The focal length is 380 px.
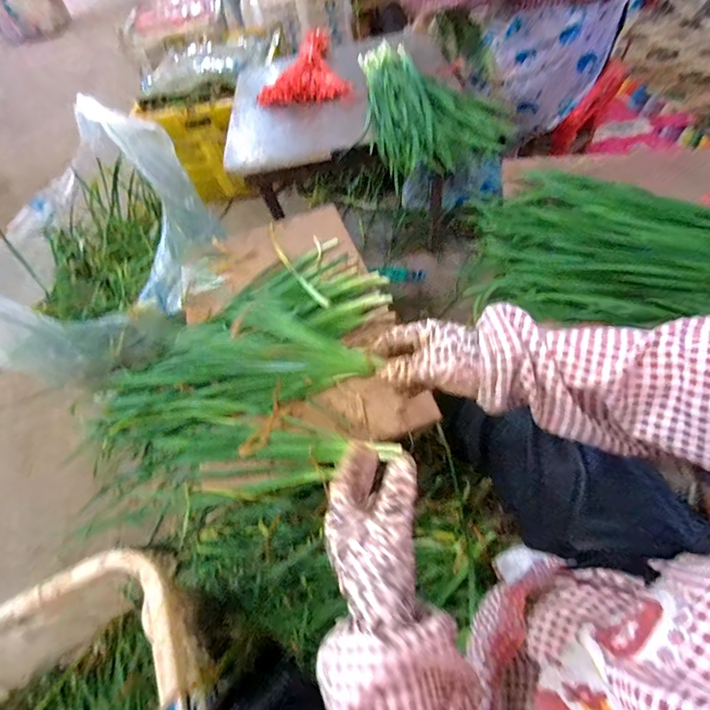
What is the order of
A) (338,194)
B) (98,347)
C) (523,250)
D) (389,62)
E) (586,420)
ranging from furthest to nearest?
1. (338,194)
2. (389,62)
3. (98,347)
4. (523,250)
5. (586,420)

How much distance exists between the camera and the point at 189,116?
1.222m

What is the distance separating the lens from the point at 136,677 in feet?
1.864

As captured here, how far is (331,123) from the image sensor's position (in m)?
0.942

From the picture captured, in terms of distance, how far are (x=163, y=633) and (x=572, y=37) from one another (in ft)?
4.465

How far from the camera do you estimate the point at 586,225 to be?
56.2 cm

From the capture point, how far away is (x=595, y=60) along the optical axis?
35.80 inches

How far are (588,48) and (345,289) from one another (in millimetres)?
871

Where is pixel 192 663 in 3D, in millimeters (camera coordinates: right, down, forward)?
(-213, 406, 500)

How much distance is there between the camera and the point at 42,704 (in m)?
0.600

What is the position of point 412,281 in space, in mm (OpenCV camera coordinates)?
(172, -220, 1136)

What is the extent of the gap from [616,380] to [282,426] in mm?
402

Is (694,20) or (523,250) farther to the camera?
(694,20)

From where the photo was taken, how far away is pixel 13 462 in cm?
101.6

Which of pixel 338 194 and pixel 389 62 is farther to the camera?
pixel 338 194

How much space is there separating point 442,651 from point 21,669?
751 mm

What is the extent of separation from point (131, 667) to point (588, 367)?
29.58 inches

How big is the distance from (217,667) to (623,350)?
0.638 metres

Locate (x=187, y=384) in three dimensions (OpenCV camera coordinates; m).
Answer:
(-0.255, 0.045, 0.579)

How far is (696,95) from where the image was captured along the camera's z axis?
4.500 ft

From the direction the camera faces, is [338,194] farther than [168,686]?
Yes

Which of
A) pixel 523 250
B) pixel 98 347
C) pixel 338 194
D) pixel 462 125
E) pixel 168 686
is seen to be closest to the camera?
pixel 168 686

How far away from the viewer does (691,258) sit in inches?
19.47
